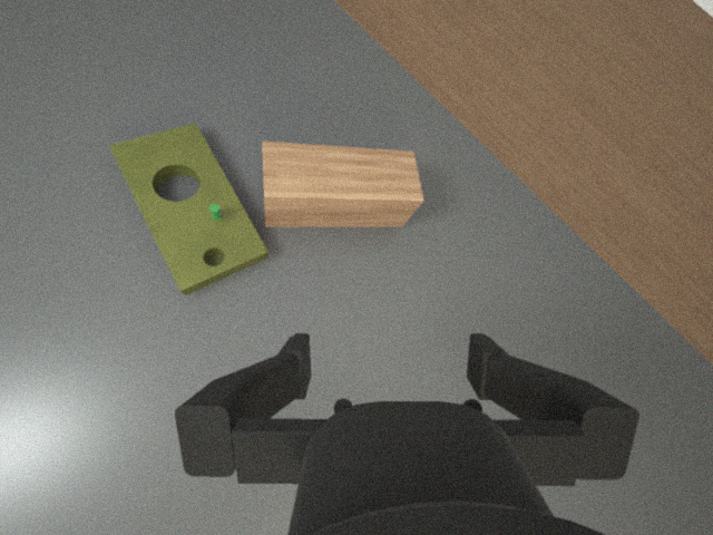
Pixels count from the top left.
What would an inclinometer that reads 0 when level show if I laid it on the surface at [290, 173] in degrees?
0°

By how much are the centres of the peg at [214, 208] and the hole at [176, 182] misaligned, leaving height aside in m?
0.048 m

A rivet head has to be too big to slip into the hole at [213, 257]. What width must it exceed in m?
0.017 m

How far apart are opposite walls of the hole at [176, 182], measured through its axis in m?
0.039 m

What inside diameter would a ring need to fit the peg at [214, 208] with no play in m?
0.008 m

